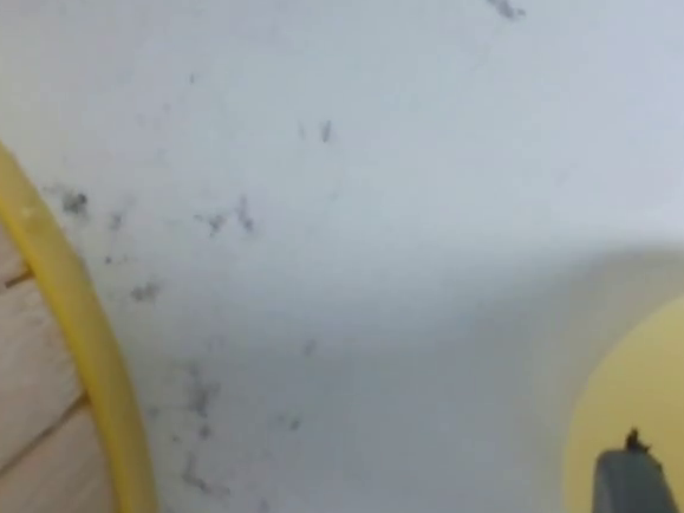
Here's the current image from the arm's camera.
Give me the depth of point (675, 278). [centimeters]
around 15.7 centimeters
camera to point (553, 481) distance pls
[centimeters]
around 16.2 centimeters
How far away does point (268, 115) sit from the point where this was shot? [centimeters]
around 15.9 centimeters
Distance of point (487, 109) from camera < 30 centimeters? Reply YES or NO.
YES
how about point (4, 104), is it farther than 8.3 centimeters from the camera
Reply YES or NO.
YES
